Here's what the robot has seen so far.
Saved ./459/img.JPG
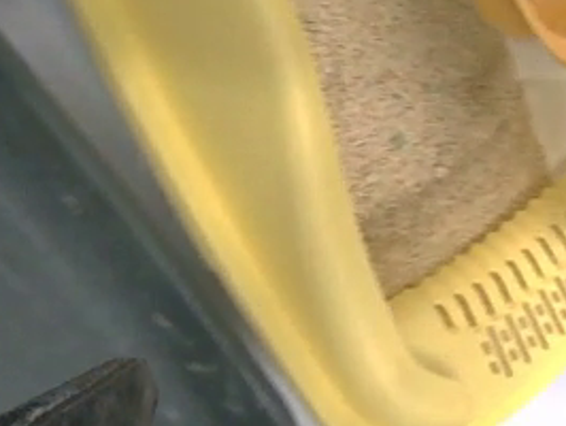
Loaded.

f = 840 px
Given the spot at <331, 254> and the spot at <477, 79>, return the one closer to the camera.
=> the spot at <331, 254>
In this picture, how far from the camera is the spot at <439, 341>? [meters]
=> ~0.345 meters
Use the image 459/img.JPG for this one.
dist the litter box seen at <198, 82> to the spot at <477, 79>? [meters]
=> ~0.221 meters
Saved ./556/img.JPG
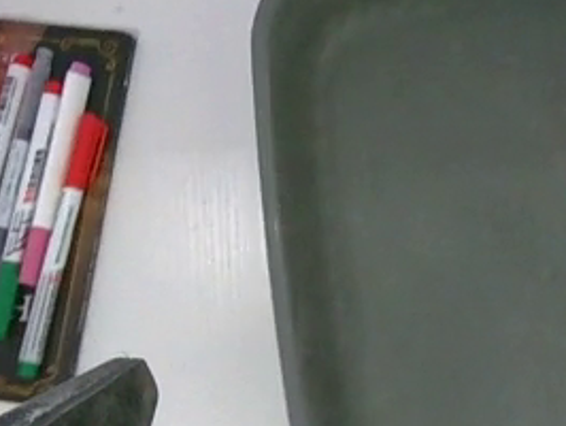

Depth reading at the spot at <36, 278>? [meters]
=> ~0.457 meters
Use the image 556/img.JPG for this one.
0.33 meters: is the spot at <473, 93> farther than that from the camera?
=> yes
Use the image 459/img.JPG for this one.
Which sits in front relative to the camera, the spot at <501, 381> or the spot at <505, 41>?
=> the spot at <501, 381>
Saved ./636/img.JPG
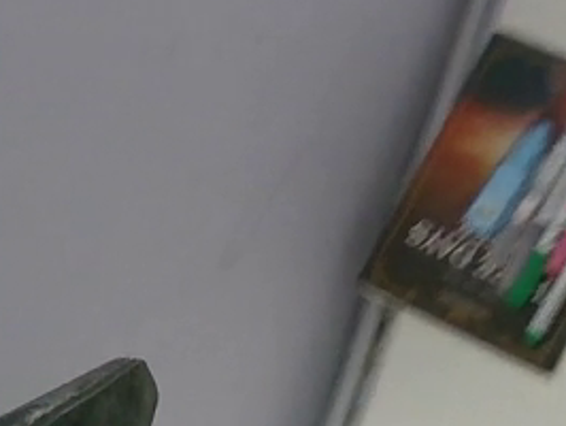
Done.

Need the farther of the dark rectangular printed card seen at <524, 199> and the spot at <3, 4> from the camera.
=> the dark rectangular printed card seen at <524, 199>
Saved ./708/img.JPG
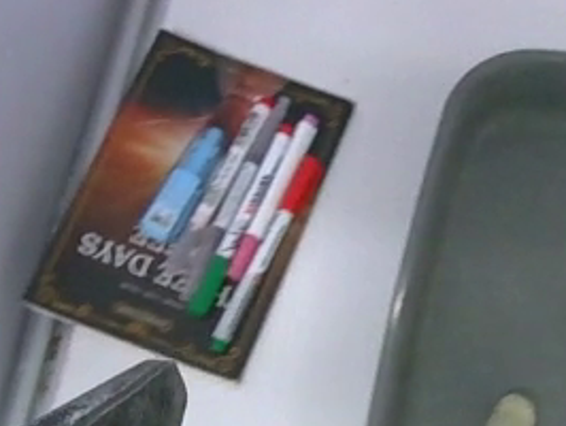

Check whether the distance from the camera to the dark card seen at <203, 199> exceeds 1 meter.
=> no
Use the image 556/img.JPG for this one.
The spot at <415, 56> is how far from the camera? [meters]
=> ~0.458 meters
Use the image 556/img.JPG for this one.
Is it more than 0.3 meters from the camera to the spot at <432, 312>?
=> yes
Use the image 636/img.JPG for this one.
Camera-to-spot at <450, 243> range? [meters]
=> ~0.554 meters
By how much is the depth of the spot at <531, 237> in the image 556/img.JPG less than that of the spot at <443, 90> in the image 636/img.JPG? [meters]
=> 0.213 meters
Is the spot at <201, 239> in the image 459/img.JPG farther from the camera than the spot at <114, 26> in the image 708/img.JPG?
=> no
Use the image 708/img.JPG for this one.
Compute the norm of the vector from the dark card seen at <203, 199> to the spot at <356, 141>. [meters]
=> ~0.113 meters
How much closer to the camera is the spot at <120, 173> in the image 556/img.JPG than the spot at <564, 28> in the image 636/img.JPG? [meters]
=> 0.113 meters
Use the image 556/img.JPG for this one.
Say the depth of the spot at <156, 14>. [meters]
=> ~0.501 meters
